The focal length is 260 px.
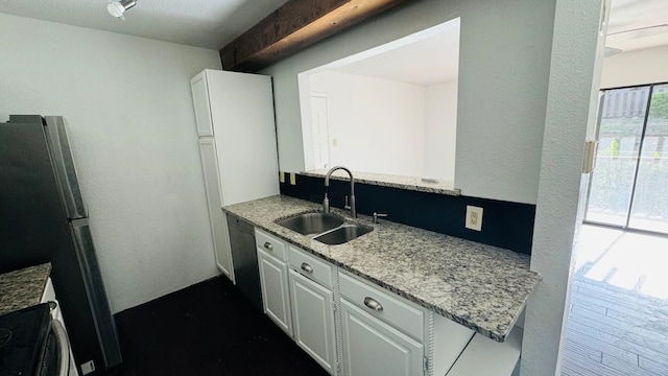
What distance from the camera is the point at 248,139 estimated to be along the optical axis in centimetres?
251

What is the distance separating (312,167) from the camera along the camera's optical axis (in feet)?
8.38

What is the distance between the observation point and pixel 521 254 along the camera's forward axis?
128 centimetres

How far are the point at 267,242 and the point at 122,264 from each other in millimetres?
1482

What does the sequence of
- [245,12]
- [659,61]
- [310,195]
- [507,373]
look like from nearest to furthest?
[507,373] → [245,12] → [310,195] → [659,61]

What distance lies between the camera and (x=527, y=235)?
125 cm

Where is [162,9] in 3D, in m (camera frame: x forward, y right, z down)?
(1.78, -1.16, -1.21)

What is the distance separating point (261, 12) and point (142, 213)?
1.99m

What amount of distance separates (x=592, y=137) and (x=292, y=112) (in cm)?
206

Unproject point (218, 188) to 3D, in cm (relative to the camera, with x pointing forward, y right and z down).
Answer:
(245, -107, 0)

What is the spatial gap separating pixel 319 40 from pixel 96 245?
2461mm

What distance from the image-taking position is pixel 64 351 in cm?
94

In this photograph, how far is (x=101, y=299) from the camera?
170 cm

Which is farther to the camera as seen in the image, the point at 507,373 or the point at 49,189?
the point at 49,189

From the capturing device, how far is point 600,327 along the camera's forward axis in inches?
78.4

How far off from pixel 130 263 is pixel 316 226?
1.72 meters

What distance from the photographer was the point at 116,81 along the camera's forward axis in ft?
7.10

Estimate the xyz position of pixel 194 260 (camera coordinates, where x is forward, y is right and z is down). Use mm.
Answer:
(2727, -1445, 752)

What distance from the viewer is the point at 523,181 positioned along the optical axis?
3.99ft

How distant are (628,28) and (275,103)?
11.2ft

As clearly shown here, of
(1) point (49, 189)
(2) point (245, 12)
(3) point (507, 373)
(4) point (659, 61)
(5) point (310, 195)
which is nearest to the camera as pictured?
(3) point (507, 373)

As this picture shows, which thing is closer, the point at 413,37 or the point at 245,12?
the point at 413,37

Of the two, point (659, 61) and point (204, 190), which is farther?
point (659, 61)
